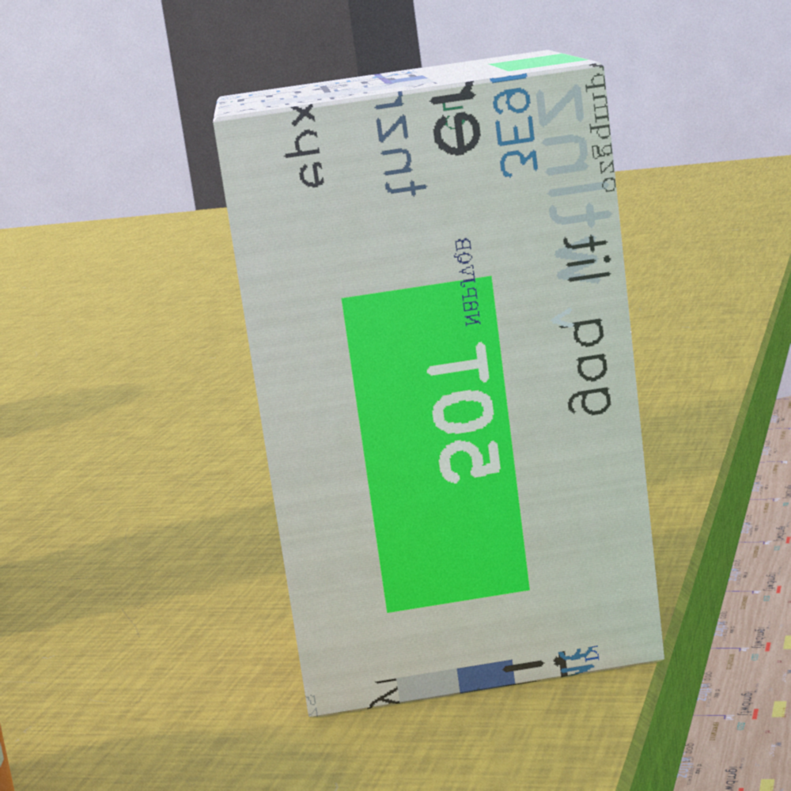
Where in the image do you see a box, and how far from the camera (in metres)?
(444, 376), 0.355 metres

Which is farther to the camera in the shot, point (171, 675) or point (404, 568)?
point (171, 675)

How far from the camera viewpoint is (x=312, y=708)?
14.59 inches

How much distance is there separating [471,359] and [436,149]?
0.045m

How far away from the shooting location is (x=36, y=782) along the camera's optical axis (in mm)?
360

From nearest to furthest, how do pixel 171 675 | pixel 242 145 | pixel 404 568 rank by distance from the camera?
pixel 242 145
pixel 404 568
pixel 171 675

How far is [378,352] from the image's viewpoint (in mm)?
353

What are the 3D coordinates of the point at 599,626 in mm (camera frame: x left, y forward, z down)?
(-45, 372, 51)

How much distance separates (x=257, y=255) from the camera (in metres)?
0.345

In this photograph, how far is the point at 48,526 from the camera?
21.04 inches

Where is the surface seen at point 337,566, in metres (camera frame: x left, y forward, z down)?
(0.013, 0.363, 0.037)

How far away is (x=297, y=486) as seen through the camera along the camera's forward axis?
358mm

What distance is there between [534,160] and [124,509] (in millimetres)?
242

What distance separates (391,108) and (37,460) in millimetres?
312

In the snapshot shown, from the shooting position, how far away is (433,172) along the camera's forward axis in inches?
13.57

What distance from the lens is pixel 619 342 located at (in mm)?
357

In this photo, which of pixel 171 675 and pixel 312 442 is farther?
pixel 171 675

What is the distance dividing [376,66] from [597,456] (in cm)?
143.7
